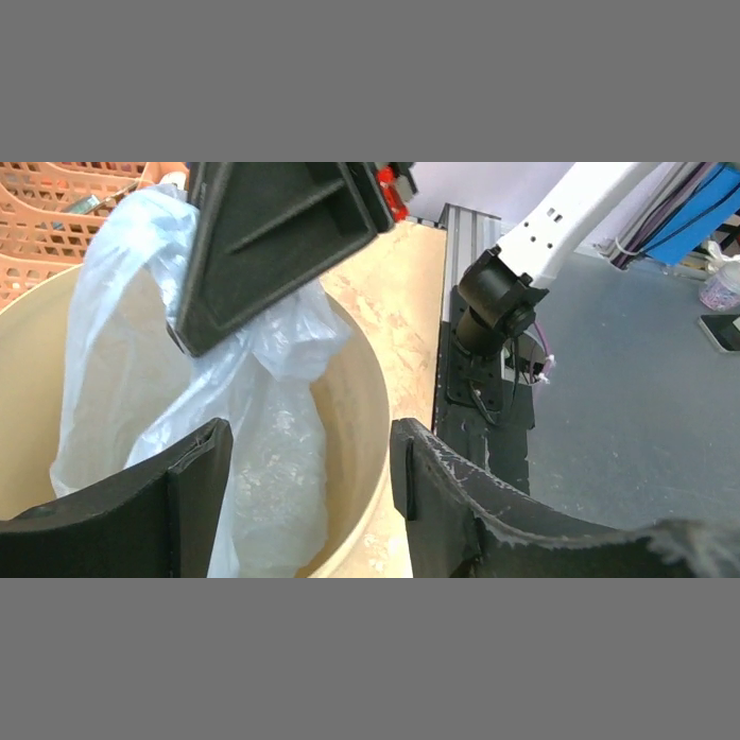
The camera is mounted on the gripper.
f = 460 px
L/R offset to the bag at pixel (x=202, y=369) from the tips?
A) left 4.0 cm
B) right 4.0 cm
A
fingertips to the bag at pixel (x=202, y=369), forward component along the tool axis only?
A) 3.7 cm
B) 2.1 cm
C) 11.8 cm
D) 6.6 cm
B
